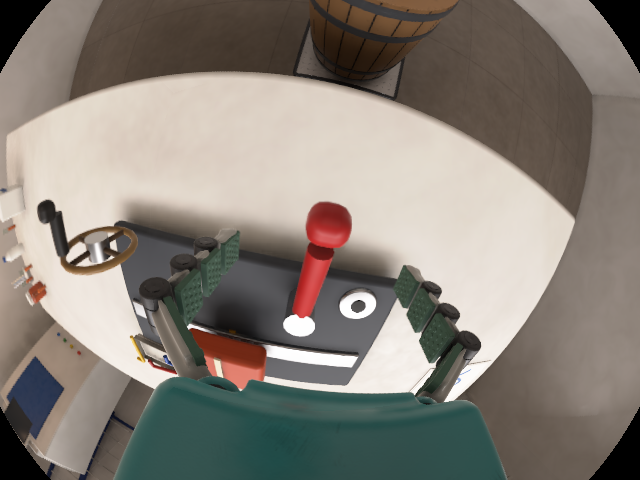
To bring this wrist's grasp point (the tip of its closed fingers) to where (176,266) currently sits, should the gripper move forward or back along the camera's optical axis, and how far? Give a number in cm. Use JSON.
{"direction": "back", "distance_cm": 6.4}

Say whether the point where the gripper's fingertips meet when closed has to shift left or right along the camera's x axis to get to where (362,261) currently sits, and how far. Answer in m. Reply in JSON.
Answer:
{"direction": "right", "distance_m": 0.061}

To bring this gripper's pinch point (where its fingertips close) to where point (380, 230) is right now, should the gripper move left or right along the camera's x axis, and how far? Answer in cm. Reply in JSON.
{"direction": "right", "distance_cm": 8.3}

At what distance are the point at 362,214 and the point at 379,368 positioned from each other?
365 millimetres

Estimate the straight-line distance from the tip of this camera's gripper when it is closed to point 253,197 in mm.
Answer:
170

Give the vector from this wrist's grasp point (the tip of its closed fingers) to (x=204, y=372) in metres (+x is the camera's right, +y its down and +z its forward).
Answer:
(-0.037, 0.026, -0.097)

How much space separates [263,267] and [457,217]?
0.29m

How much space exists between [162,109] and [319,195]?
0.886 ft

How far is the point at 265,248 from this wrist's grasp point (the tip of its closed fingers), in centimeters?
17.3

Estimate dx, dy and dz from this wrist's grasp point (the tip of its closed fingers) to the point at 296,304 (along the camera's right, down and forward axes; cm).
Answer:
(-2.5, 5.1, 6.7)

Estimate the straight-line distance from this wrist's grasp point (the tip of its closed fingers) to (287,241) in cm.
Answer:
15.8

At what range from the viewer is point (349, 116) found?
23.6 centimetres

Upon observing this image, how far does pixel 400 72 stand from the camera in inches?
28.85

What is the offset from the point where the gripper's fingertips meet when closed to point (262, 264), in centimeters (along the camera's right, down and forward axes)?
(-7.5, 1.6, 12.3)

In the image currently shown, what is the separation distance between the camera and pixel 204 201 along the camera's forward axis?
27.4cm

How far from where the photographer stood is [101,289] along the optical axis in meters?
0.35

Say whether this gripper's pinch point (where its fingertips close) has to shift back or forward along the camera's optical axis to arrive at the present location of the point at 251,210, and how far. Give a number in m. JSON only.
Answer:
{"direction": "forward", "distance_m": 0.132}

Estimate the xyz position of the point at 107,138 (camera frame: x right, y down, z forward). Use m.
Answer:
(-0.373, -0.178, 0.219)

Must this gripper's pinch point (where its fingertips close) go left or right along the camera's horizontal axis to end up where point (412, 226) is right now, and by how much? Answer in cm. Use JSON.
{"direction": "right", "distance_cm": 13.2}

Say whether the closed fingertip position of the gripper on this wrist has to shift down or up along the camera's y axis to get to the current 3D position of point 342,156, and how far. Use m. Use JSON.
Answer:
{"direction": "up", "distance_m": 0.119}
